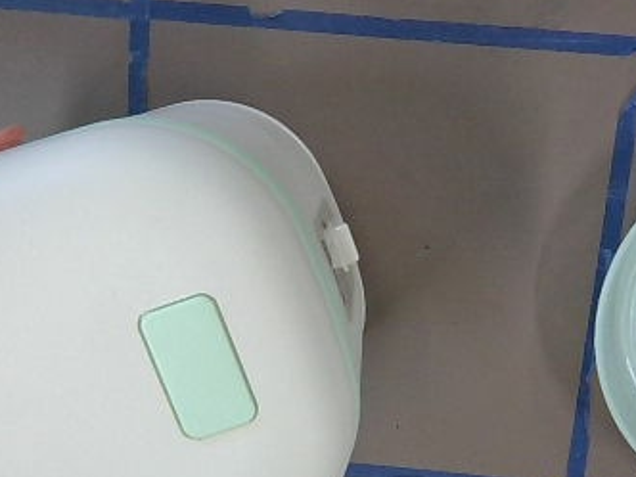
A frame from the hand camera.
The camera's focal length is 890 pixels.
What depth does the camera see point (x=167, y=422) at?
I'd estimate 28.7 cm.
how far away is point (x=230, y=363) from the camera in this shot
Around 28.1 cm.
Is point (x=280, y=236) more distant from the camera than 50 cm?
No
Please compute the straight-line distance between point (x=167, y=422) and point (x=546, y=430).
Just about 25.6 cm.
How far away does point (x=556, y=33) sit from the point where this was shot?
Estimated at 42.1 cm.
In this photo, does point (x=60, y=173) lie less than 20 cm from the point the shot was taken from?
No
